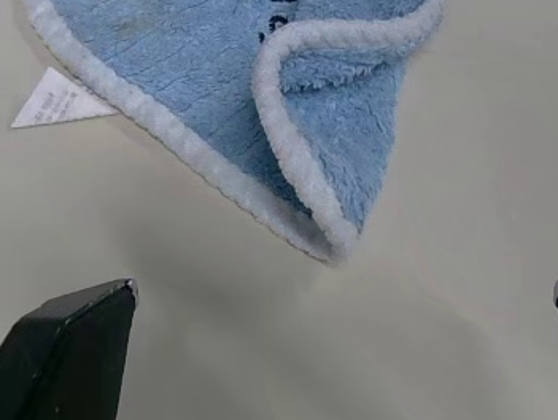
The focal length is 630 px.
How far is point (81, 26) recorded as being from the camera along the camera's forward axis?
0.751ft

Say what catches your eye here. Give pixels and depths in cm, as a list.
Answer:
- small white tag (59, 99): 21.3 cm

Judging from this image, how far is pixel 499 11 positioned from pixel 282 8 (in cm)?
7.4

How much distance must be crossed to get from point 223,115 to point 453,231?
0.078 meters

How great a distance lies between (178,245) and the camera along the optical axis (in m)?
0.179

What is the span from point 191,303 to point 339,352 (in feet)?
0.137

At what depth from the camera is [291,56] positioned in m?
0.197

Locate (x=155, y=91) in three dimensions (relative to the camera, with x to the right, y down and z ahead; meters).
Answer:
(-0.040, -0.038, 0.209)

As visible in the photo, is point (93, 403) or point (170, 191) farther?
point (170, 191)

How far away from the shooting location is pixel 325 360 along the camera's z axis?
0.157 meters

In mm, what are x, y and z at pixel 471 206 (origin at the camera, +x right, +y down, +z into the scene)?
(55, -1, 179)

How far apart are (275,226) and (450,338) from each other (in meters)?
0.057

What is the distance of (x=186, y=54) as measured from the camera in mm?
215

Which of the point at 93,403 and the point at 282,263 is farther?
the point at 282,263

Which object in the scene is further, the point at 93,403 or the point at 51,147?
the point at 51,147

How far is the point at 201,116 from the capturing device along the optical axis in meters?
0.200

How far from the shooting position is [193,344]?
16.1 centimetres

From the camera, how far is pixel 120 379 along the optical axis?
0.095m
